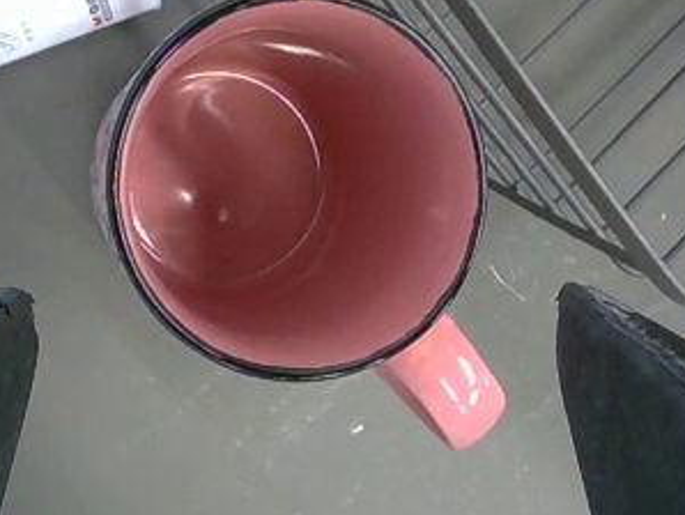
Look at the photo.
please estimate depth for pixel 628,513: 4.8 inches.
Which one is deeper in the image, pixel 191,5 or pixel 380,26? Pixel 191,5.
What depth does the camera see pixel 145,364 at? 12.1 inches.
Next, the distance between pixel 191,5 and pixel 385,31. 4.7 inches.
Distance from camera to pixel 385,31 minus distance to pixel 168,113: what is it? -3.6 inches.
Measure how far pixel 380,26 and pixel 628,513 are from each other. 4.7 inches.
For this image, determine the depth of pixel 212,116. 11.7 inches.
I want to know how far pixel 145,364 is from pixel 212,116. 3.5 inches.
